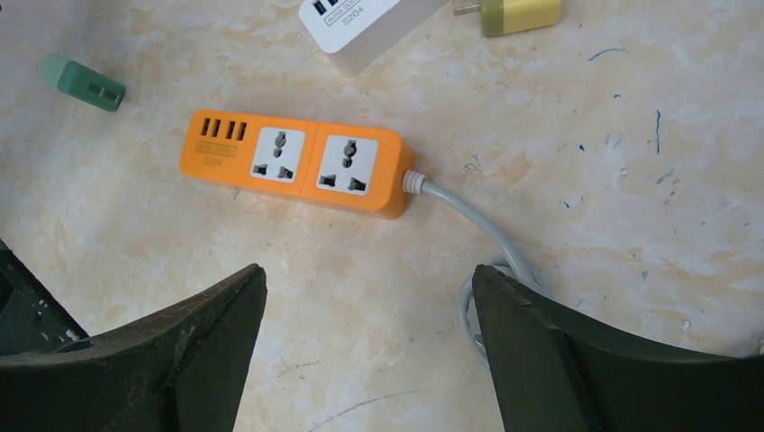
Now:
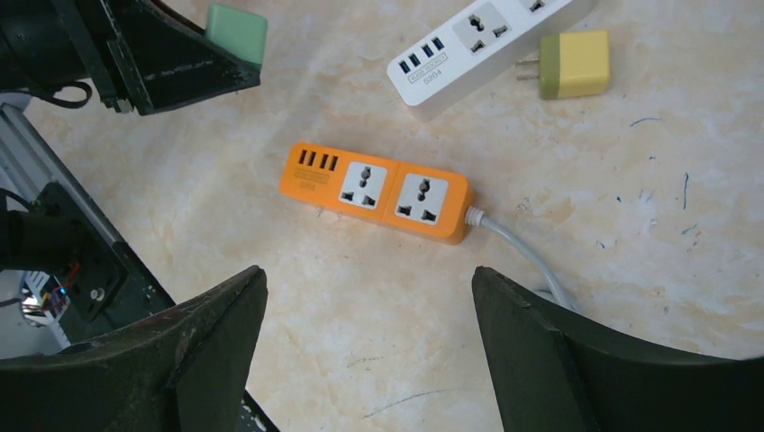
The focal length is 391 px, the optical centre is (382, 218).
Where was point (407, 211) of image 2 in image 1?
[332, 182]
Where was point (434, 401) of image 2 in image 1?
[382, 409]
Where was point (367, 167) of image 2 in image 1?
[281, 133]
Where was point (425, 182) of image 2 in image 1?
[351, 144]
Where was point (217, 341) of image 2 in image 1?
on the gripper
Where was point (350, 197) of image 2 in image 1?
[263, 171]
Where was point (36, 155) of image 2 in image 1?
out of view
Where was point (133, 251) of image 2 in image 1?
[19, 260]
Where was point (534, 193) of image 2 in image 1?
[484, 150]
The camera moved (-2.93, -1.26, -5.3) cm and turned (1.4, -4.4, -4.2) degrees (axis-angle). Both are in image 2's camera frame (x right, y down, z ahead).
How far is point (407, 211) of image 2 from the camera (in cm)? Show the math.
Match in image 1: (332, 182)
Lens distortion: small
Corrected for the turn = (332, 182) rotated by (-1.4, 4.4, 4.2) degrees = (365, 189)
Shift in x = 365 − 407 = -42 px
Pixels from centre = 365 − 382 = -17 px
Depth = (focal length × move right − pixels from centre × move ahead) / shift = (391 × (-2.93) − (-17) × (-5.3)) / (-42) = (-1145.63 − 90.1) / (-42) = -1235.73 / (-42) = 29.4 cm
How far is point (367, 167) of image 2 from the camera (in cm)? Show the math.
Match in image 1: (281, 133)
Lens distortion: small
Corrected for the turn = (281, 133) rotated by (-1.4, 4.4, 4.2) degrees = (319, 138)
Shift in x = 319 − 367 = -48 px
Pixels from centre = 319 − 382 = -63 px
Depth = (focal length × move right − pixels from centre × move ahead) / shift = (391 × (-2.93) − (-63) × (-5.3)) / (-48) = (-1145.63 − 333.9) / (-48) = -1479.53 / (-48) = 30.8 cm
